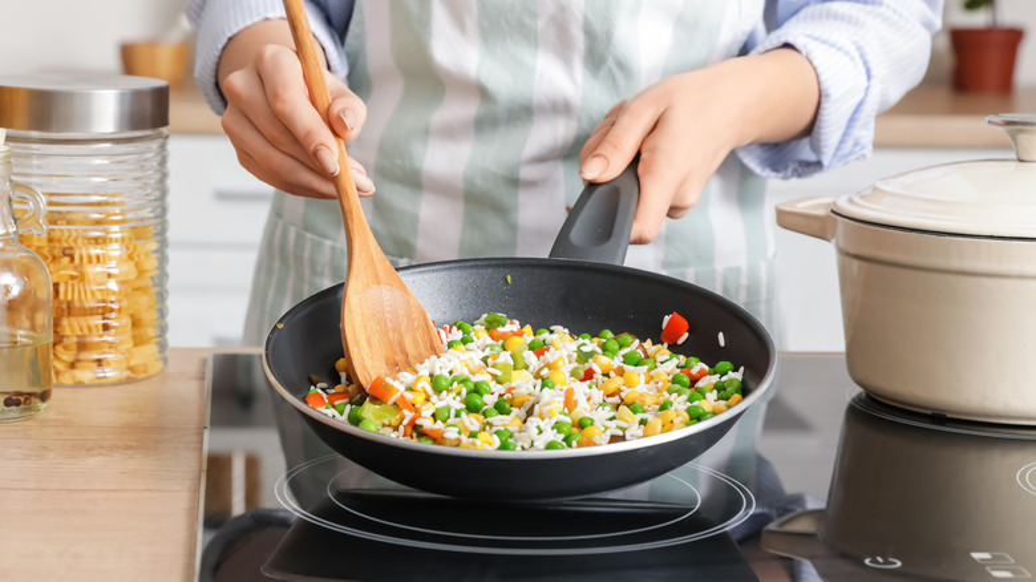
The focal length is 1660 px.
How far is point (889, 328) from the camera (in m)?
0.96
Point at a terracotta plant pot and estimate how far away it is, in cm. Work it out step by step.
Location: (984, 59)
Endpoints: (963, 91), (1006, 28)
Apparent span = √((1006 - 963)² + (91 - 28)²) = 76 px
True span ≈ 9.4 cm
Distance = focal length · true span / apparent span = 1660 · 9.4 / 76 = 205.3 cm
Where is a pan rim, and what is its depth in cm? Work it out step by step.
Location: (561, 452)
Endpoints: (270, 376), (776, 364)
Apparent span = √((776 - 270)² + (376 - 364)²) = 506 px
True span ≈ 25.8 cm
Distance = focal length · true span / apparent span = 1660 · 25.8 / 506 = 84.6 cm
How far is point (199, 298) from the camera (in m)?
1.89
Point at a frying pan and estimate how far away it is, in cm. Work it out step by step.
Location: (534, 303)
Endpoints: (283, 395), (757, 323)
Apparent span = √((757 - 283)² + (395 - 323)²) = 479 px
True span ≈ 27.7 cm
Distance = focal length · true span / apparent span = 1660 · 27.7 / 479 = 96.0 cm
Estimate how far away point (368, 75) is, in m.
1.20
